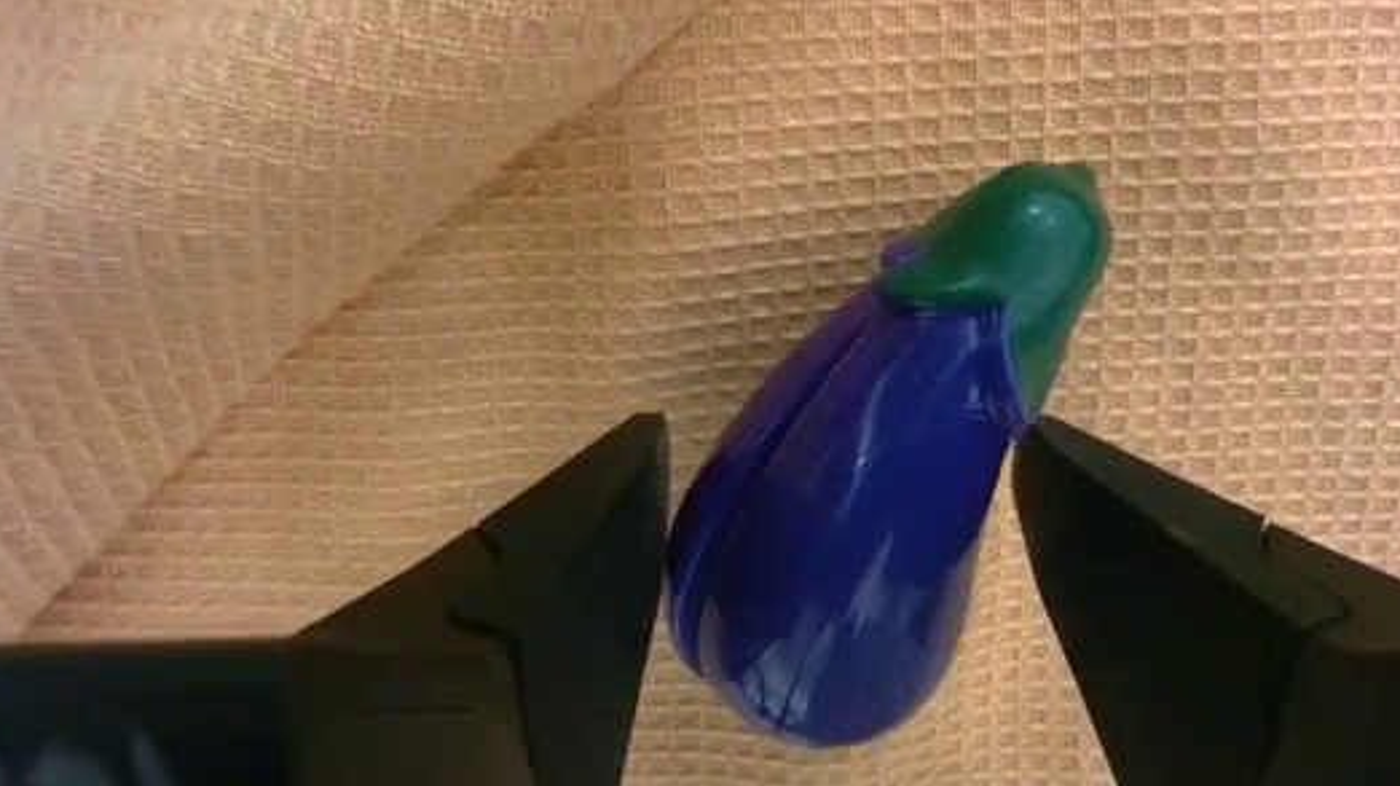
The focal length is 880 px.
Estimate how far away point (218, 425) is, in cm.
11.4
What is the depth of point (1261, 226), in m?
0.116
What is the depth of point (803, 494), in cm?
8.7
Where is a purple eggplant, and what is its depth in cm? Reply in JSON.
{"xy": [854, 497], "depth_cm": 8.6}
